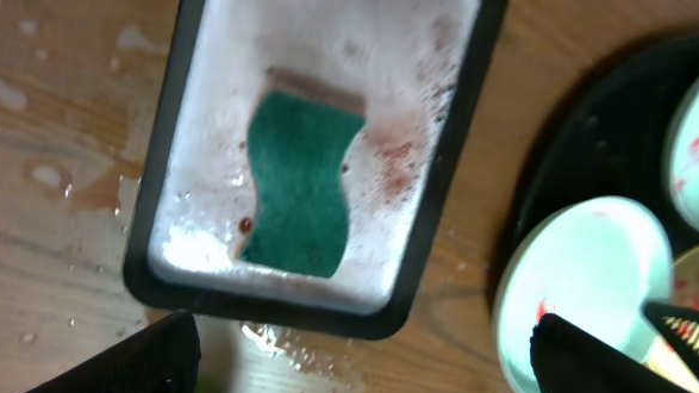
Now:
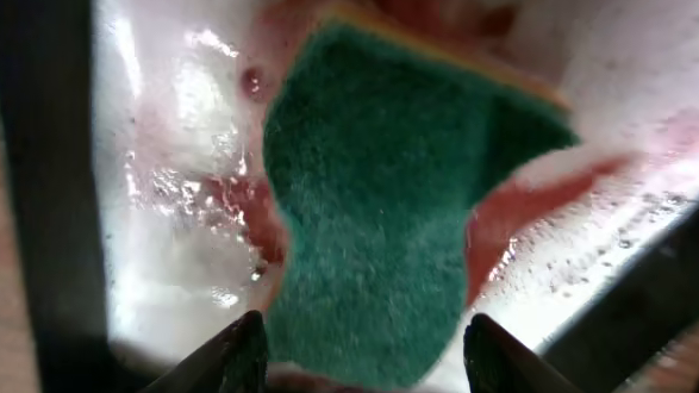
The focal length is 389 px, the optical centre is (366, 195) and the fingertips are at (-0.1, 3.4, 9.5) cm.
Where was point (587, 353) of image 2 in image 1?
[415, 246]
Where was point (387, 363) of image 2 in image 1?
[313, 257]
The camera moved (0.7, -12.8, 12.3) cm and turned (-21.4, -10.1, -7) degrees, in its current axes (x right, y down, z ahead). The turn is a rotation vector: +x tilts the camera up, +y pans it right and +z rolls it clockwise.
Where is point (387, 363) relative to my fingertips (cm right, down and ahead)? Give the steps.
Match in image 1: (313, 257)
Lens distortion: small
Without the rotation = (313, 257) rotated by (21.4, 10.1, 7) degrees = (384, 107)
Shift in y = 107 − 363 = -256 px
Pixels from centre = 107 − 195 = -88 px
Depth = (focal length × move down − pixels from centre × move ahead) / shift = (389 × (-12.8) − (-88) × 12.3) / (-256) = (-4979.2 − (-1082.4)) / (-256) = -3896.8 / (-256) = 15.2 cm
Right of the camera = (x − centre x) × depth / focal length = (387 − 366) × 15.2 / 389 = 0.8 cm
Down from the camera = (y − centre y) × depth / focal length = (363 − 195) × 15.2 / 389 = 6.6 cm
From the fingertips = (right, down, depth) − fingertips = (0.8, 6.6, 15.2) − (-0.1, 3.4, 9.5) = (0.9, 3.2, 5.7) cm
Would closing now pinch that exact spot? no
